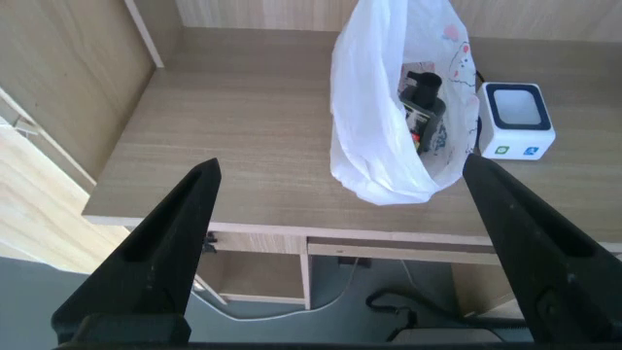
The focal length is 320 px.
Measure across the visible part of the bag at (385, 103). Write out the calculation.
True size: about 21.3 cm
Edge pixels: (330, 103), (479, 103)
Size in pixels = 479 - 330 = 149 px
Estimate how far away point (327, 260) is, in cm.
109.7
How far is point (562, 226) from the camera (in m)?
0.088
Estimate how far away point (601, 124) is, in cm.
55.2
